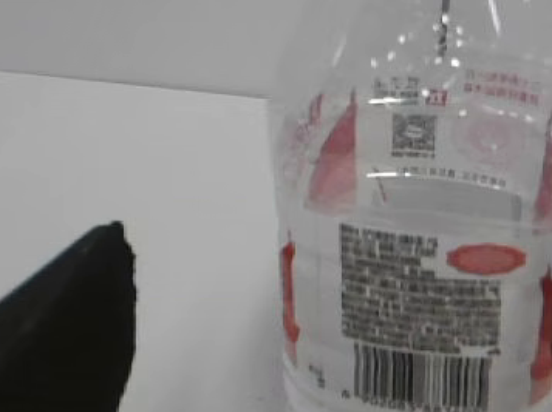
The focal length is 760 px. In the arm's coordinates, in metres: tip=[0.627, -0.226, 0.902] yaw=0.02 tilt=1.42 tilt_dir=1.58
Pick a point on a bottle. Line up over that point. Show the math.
Bottle: pixel (439, 221)
Going straight down, the gripper lands: below the picture
Error right in the picture ≈ 0.017 m
Error up in the picture ≈ 0.016 m
Picture right, in the arm's axes = (cos(yaw), sin(yaw)) = (cos(0.02), sin(0.02)) = (1.000, 0.020)
Picture up, in the arm's axes = (-sin(yaw), cos(yaw)) = (-0.020, 1.000)
Move = error right * picture right + error up * picture up = 0.017 * (1.000, 0.020) + 0.016 * (-0.020, 1.000) = (0.017, 0.016) m
Goal = tip + move = (0.627, -0.226) + (0.017, 0.016) = (0.644, -0.210) m
Length of the move = sqrt(0.017^2 + 0.016^2) = 0.023 m
Lined up before the move (within 0.02 m)? 0.023 >= 0.02, so no
